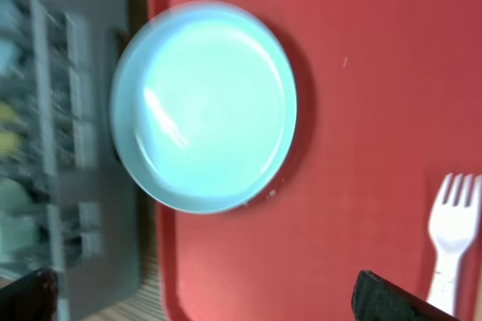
Is moving left what the red tray near (401, 62) must do to come in line with the stationary gripper?
yes

As the camera sees it, how much left or right, up or down, and forward or back does the white fork near (456, 210) need to travel to get to the red tray near (401, 62)?
30 mm to the left, 105 mm up and 12 mm forward

